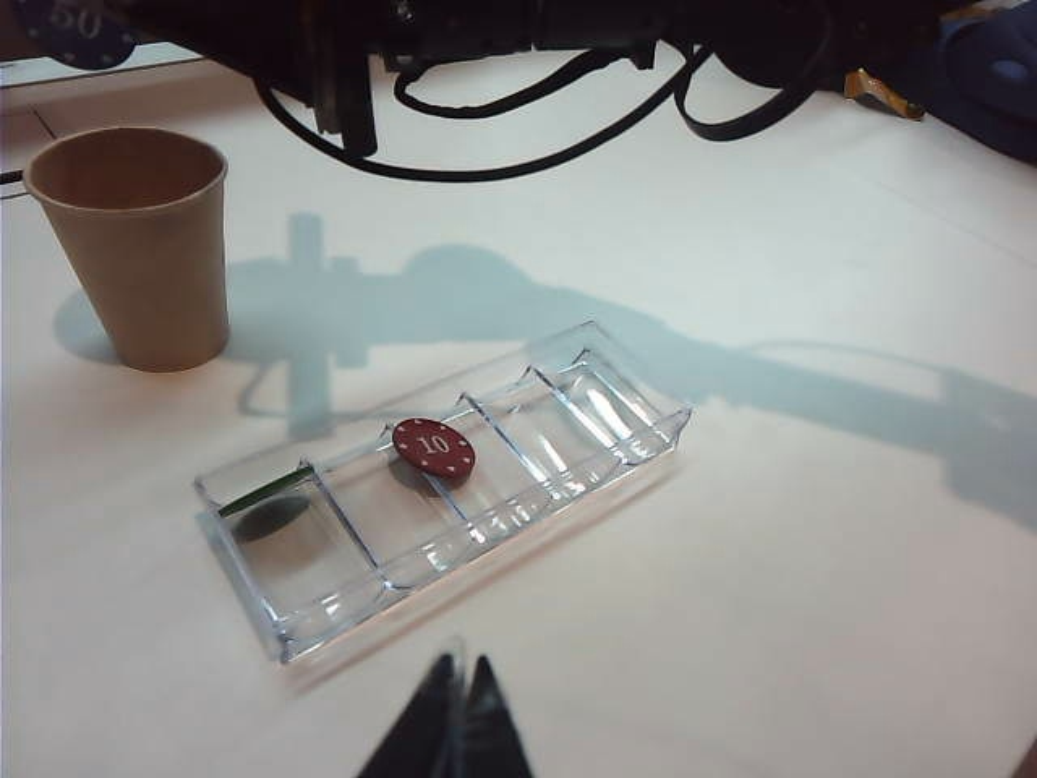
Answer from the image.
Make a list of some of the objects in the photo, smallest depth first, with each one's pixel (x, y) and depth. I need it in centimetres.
- brown paper cup: [136, 214], 28.7 cm
- clear plastic tray: [321, 538], 29.5 cm
- red poker chip: [435, 448], 32.8 cm

